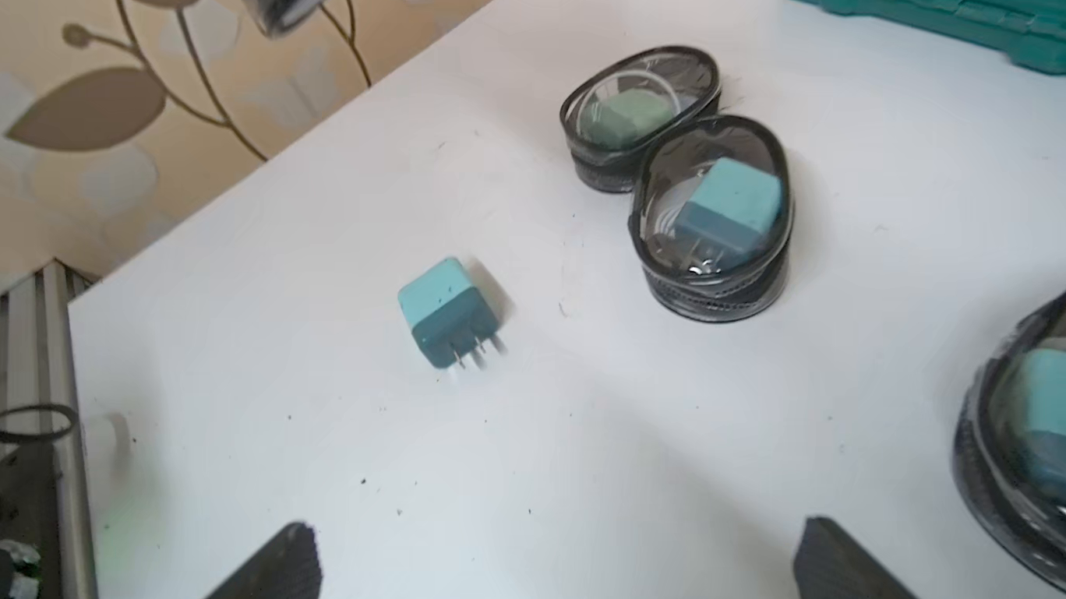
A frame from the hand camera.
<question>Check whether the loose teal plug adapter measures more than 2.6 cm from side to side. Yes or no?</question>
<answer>Yes</answer>
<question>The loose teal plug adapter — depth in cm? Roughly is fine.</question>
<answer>27 cm</answer>
